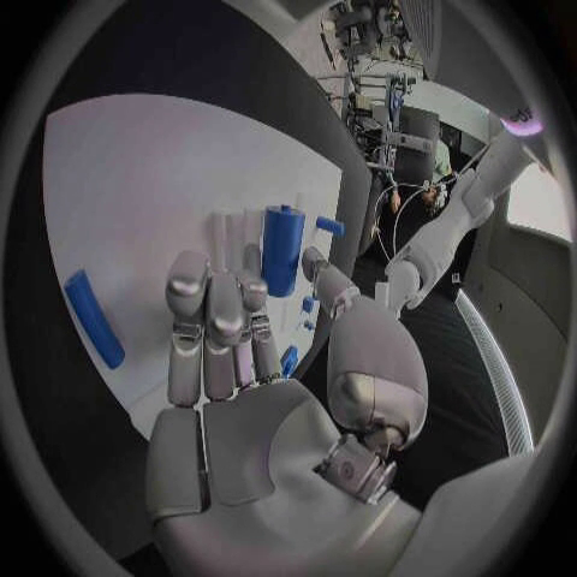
Give a pixel on a blue cylinder, and its distance along the optical axis in millimeters.
Answer:
x=284, y=247, 125 millimeters
Which has the larger depth value, the point at x=142, y=303 or the point at x=427, y=272?
Answer:
The point at x=427, y=272
